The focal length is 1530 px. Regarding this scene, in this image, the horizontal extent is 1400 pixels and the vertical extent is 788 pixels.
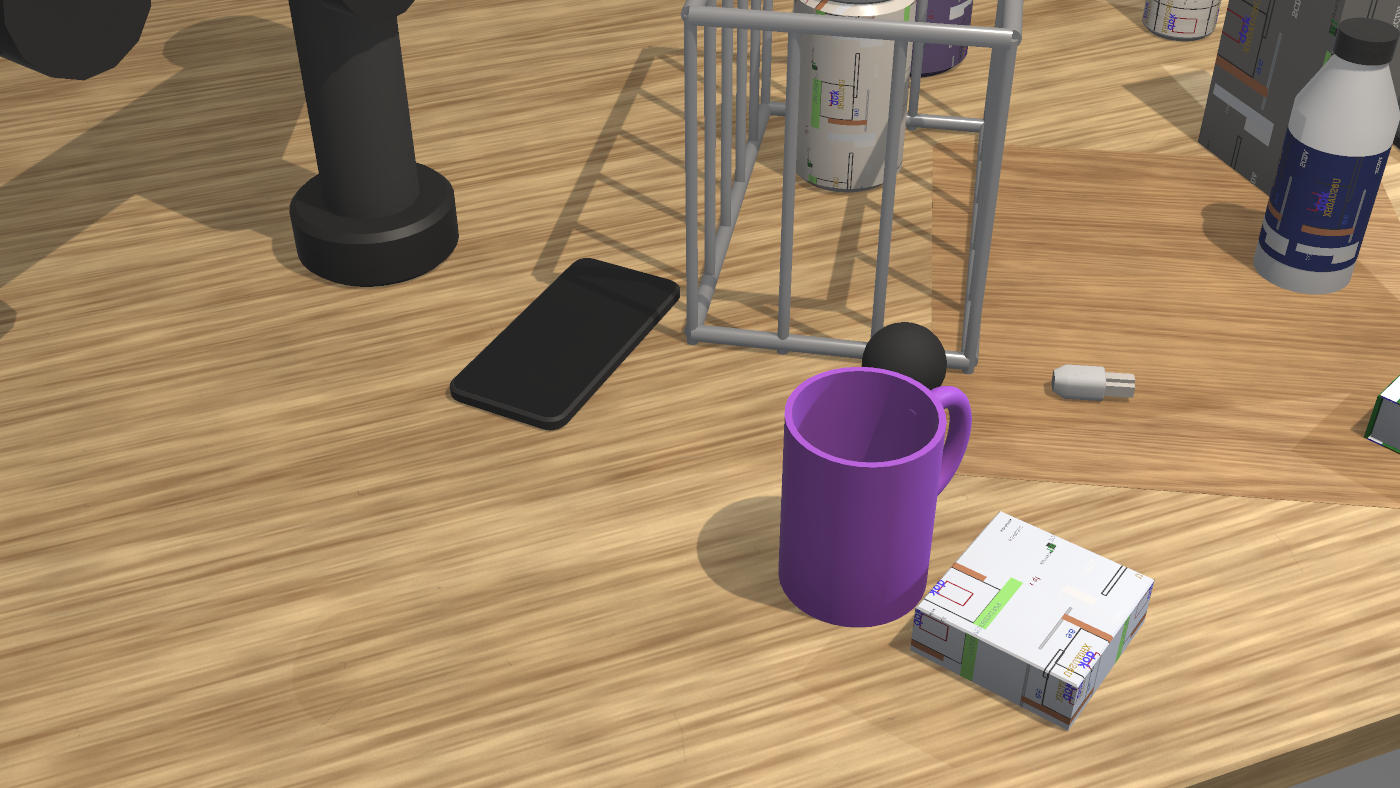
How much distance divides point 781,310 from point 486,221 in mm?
222

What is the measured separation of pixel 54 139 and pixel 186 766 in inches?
22.11

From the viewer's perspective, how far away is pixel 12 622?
664 mm

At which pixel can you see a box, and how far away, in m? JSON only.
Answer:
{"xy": [1031, 618], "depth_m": 0.627}

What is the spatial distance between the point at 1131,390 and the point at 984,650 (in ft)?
0.710

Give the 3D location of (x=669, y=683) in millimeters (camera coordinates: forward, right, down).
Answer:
(636, -13, 120)

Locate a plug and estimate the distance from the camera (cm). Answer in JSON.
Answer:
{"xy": [1091, 383], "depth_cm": 77.6}

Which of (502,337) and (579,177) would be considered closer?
(502,337)

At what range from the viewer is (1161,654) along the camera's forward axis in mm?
648

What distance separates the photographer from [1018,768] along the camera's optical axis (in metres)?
0.600

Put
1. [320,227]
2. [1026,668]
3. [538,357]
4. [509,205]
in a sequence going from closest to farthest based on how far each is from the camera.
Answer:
1. [1026,668]
2. [538,357]
3. [320,227]
4. [509,205]

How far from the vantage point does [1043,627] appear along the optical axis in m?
0.623

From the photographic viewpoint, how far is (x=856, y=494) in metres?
0.614

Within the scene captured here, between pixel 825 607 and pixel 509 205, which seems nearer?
pixel 825 607

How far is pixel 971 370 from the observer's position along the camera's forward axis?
0.802 m

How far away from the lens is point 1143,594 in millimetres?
639

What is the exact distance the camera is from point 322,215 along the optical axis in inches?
34.07

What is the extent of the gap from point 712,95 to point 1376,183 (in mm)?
363

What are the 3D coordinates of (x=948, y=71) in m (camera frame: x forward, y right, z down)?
(1.087, 0.176, -0.229)
